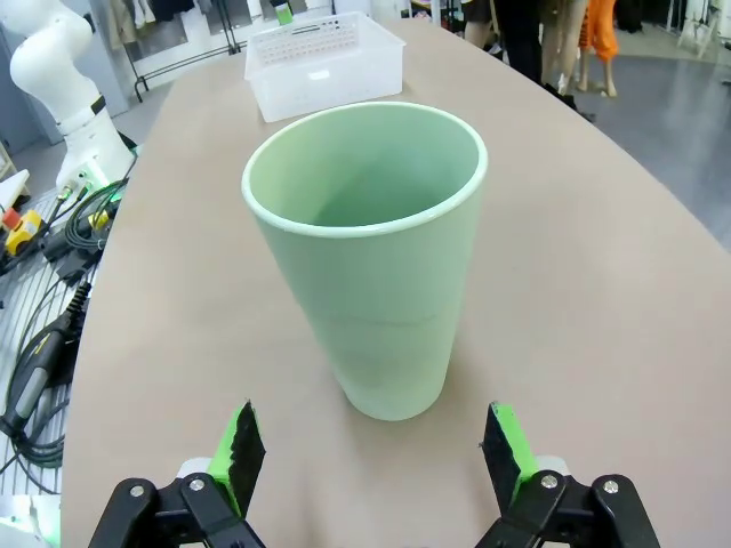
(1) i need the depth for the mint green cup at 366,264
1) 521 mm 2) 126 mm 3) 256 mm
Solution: 2) 126 mm
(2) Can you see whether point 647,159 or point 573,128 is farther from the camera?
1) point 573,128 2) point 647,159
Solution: 2) point 647,159
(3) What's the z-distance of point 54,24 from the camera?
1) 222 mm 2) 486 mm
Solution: 2) 486 mm
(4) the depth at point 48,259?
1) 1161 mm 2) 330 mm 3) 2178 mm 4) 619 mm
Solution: 4) 619 mm
